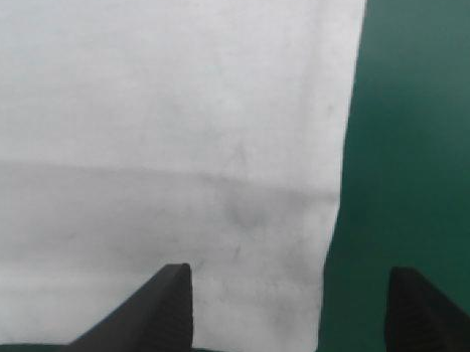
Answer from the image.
[request] Is the cloth at x=157, y=98 leftwards compared to the claw? Yes or no?
[reply] yes
[request] What distance along the pointing axis separates the jaws from the cloth at x=157, y=98?
[reply] 0.6 inches
